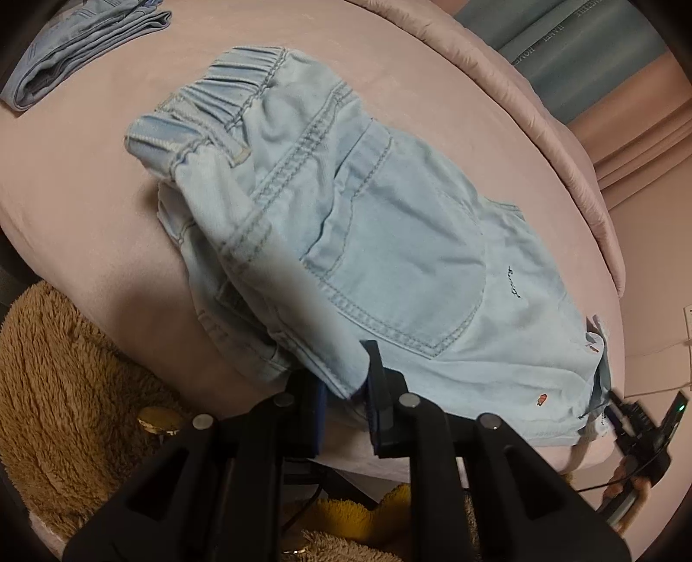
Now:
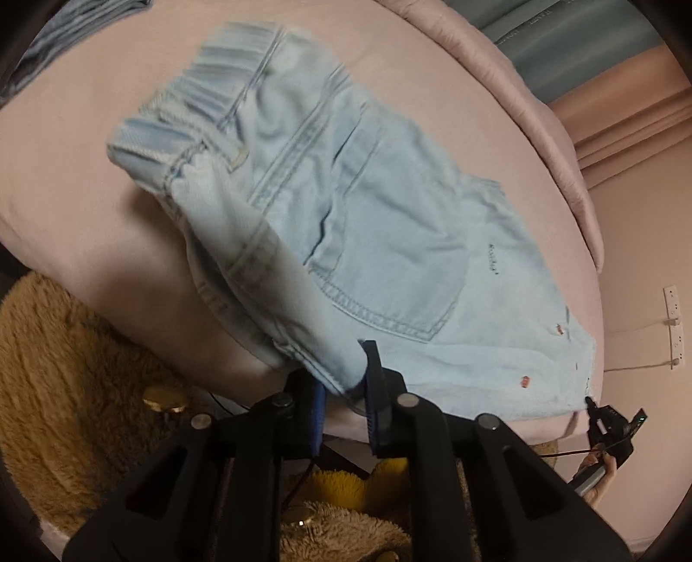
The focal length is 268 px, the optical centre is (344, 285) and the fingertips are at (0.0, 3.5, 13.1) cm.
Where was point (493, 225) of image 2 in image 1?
[512, 249]
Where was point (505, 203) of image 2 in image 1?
[524, 227]
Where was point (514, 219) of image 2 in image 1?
[534, 243]
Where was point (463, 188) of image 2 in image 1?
[481, 209]
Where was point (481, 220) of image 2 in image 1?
[499, 243]
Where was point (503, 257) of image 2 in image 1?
[522, 282]
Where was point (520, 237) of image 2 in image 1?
[540, 262]
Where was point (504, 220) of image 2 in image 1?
[524, 244]
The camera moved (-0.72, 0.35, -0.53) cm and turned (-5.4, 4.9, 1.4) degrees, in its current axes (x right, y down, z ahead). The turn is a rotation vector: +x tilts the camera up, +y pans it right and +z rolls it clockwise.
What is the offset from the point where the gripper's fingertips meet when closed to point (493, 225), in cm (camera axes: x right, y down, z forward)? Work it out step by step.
Same point in image 1: (512, 249)
Lens distortion: too large to triangulate
Depth ≈ 19.9 cm
Right of the camera ≈ 12.7 cm
Down from the camera ≈ -5.2 cm
Offset = (right, down, depth) − fingertips = (12.7, -5.2, 19.9) − (0.0, 3.5, 13.1) = (12.7, -8.7, 6.8) cm
Between the fingers? no
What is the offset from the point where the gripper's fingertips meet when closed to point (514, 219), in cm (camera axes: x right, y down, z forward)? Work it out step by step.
Same point in image 1: (534, 243)
Lens distortion: too large to triangulate
Depth ≈ 20.8 cm
Right of the camera ≈ 16.0 cm
Down from the camera ≈ -6.2 cm
Offset = (right, down, depth) − fingertips = (16.0, -6.2, 20.8) − (0.0, 3.5, 13.1) = (16.0, -9.7, 7.7) cm
Between the fingers? no
